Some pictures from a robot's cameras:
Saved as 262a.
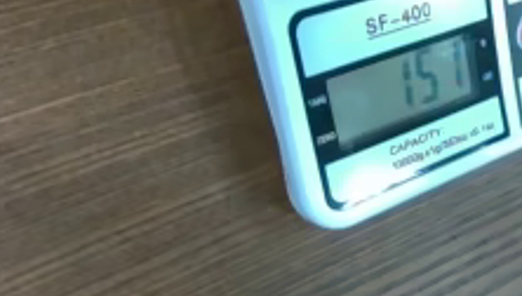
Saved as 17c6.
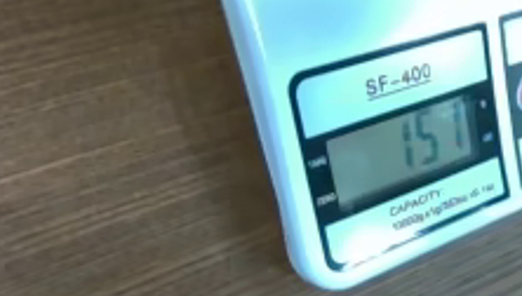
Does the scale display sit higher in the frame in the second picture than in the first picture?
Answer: No
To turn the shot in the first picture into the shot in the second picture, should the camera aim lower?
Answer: No
